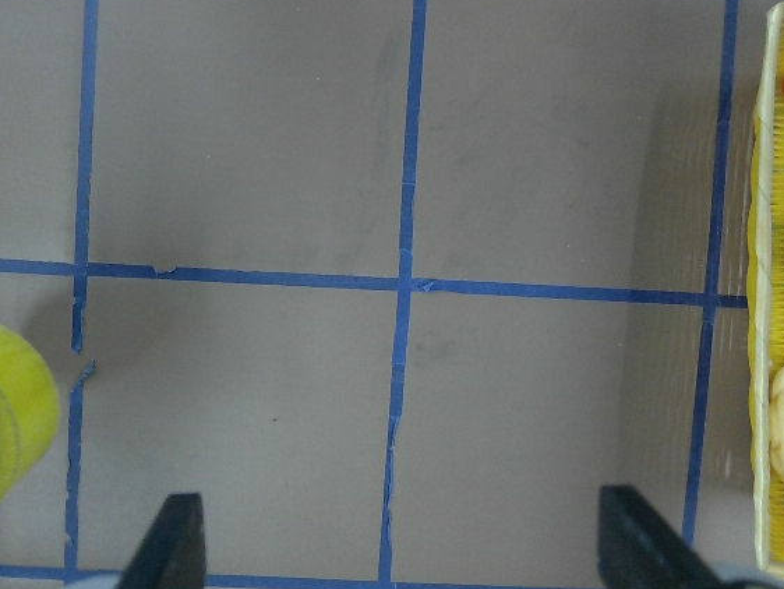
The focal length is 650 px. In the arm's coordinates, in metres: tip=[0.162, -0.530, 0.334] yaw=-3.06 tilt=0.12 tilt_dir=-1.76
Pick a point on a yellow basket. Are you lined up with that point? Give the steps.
Yellow basket: at (769, 284)
Spot straight below the gripper: (356, 350)
Error right in the picture ≈ 0.271 m
Error up in the picture ≈ 0.044 m
Picture right, in the arm's axes = (cos(yaw), sin(yaw)) = (cos(-3.06), sin(-3.06)) = (-0.997, -0.082)
Picture up, in the arm's axes = (-sin(yaw), cos(yaw)) = (0.082, -0.997)
Move = error right × picture right + error up × picture up = 0.271 × (-0.997, -0.082) + 0.044 × (0.082, -0.997) = (-0.267, -0.066) m
Target = tip + move = (0.162, -0.530) + (-0.267, -0.066) = (-0.105, -0.596) m
Length of the move = √((-0.267)² + (-0.066)²) = 0.275 m
Lined up (within 0.02 m)? 0.275 ≥ 0.02, so no
